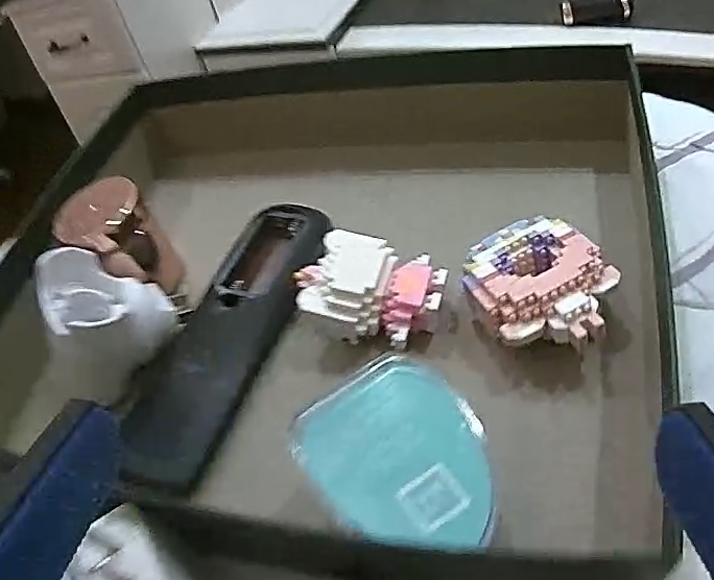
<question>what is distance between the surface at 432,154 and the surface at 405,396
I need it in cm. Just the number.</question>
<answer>16</answer>
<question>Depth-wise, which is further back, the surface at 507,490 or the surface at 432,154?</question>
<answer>surface at 432,154</answer>
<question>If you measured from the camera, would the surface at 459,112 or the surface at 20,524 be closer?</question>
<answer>surface at 20,524</answer>
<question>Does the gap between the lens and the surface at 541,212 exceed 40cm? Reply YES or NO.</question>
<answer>NO</answer>
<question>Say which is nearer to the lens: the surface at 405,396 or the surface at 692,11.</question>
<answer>surface at 405,396</answer>
